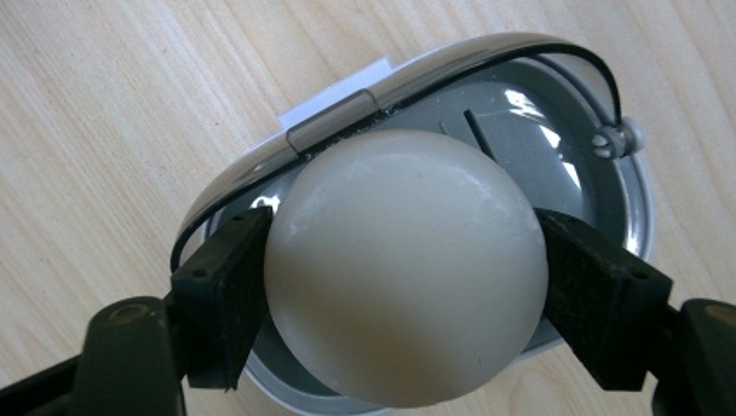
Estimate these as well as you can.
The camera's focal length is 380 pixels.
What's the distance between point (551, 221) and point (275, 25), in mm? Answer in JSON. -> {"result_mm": 121}
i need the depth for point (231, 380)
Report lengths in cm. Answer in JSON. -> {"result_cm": 7.0}
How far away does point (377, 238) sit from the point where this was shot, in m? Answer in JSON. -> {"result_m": 0.071}
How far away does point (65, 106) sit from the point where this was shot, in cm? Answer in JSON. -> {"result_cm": 15.6}
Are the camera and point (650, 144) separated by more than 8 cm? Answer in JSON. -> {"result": true}
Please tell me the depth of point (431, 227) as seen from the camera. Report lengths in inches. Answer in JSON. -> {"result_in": 2.8}
